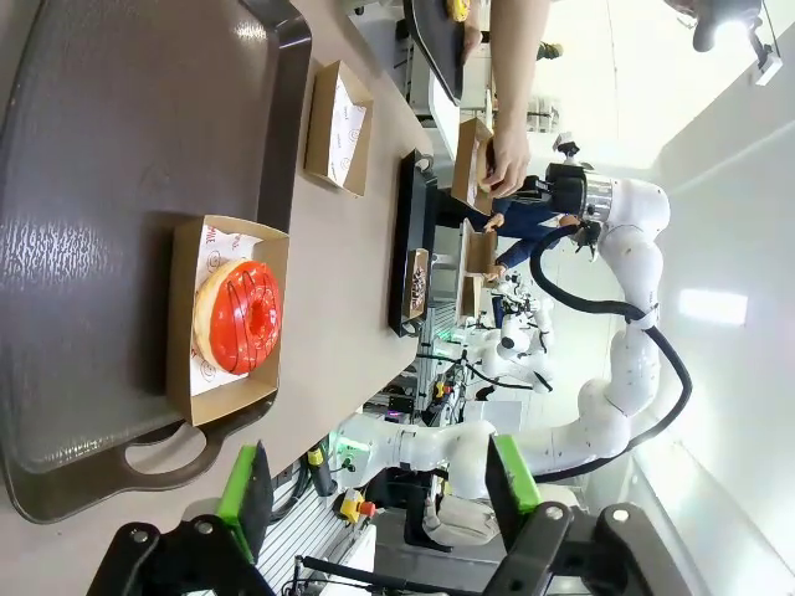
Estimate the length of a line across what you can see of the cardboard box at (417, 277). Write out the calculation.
Real size ≈ 15.5 cm
Opposite edges: (413, 318), (420, 248)
Apparent size = √((420 - 413)² + (318 - 248)²) = 70 px
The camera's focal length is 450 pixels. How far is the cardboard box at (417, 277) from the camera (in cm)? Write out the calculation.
Distance = focal length · real size / apparent size = 450 · 15.5 / 70 = 99.6 cm
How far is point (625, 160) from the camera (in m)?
3.88
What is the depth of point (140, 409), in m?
0.28
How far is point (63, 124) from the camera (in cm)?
19.2
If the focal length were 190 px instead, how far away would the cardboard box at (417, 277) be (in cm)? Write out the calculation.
Distance = focal length · real size / apparent size = 190 · 15.5 / 70 = 42.1 cm
